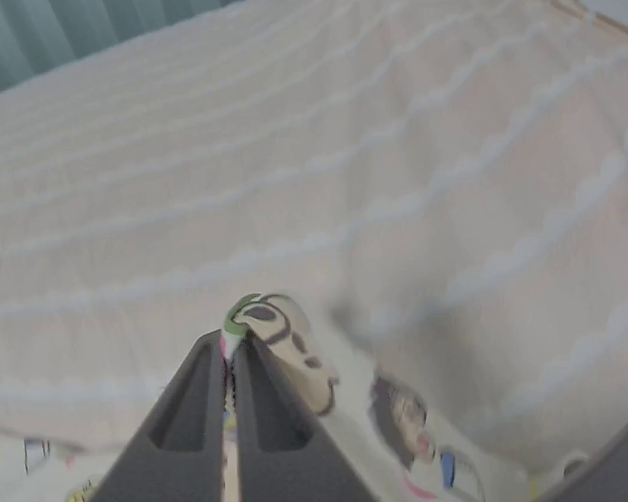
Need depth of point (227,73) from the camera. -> 40.4 cm
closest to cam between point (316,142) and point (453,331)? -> point (453,331)
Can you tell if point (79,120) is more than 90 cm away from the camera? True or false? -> false
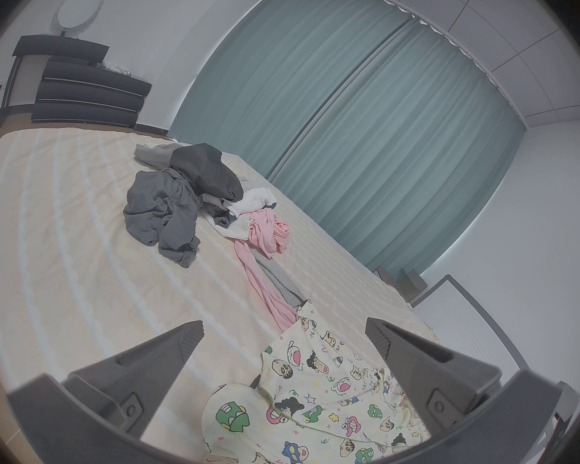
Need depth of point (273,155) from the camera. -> 152.4 cm
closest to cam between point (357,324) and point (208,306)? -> point (208,306)
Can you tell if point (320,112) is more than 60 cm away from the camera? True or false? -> true
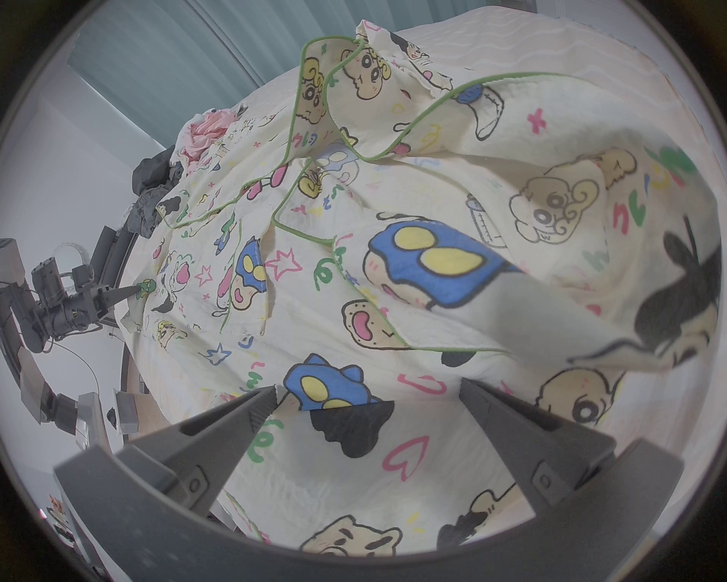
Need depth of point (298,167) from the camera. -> 13.2 cm
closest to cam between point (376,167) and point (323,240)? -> point (323,240)
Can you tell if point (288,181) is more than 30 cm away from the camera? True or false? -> false
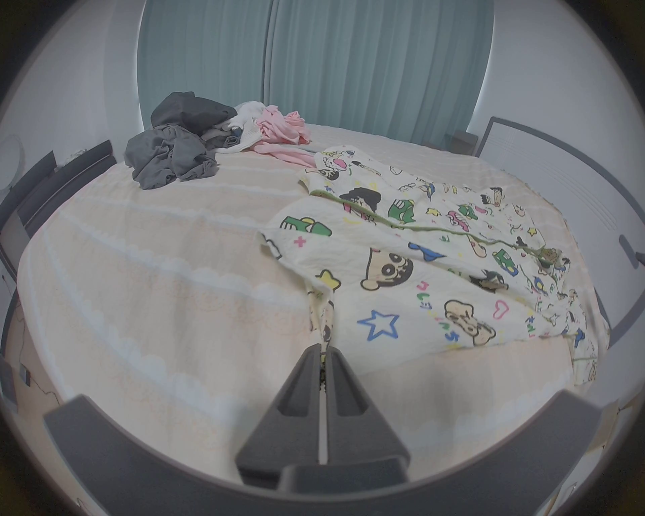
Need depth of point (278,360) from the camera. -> 9.0 cm
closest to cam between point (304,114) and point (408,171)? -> point (408,171)
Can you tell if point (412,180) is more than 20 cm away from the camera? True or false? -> true
